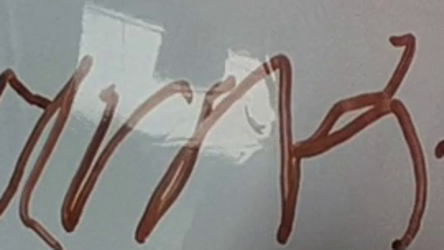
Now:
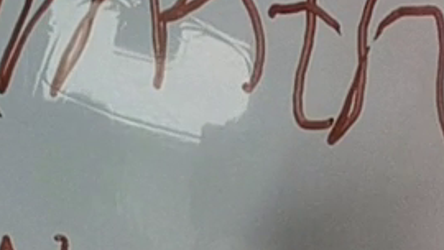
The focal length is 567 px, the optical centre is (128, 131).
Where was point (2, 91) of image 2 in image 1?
[69, 229]
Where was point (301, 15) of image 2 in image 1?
out of view
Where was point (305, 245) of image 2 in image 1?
out of view
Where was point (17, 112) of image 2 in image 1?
out of view
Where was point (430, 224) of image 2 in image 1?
out of view
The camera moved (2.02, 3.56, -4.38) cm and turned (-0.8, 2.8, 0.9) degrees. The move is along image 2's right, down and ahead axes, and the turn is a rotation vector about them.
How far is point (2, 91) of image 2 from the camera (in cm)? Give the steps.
In image 1: (69, 229)
Lens distortion: small
Corrected for the turn = (69, 229) rotated by (0.8, -2.8, -0.9) degrees = (42, 223)
Disparity in y = 223 − 91 = 132 px
Pixels from centre = 223 − 131 = 92 px
Depth = (focal length × move down − pixels from centre × move ahead) / disparity = (567 × 3.56 − 92 × (-4.38)) / 132 = (2018.52 − (-402.96)) / 132 = 2421.48 / 132 = 18.3 cm
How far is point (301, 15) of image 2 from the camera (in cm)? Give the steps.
In image 1: out of view, so can't triangulate
Depth by eye ≈ 15.4 cm
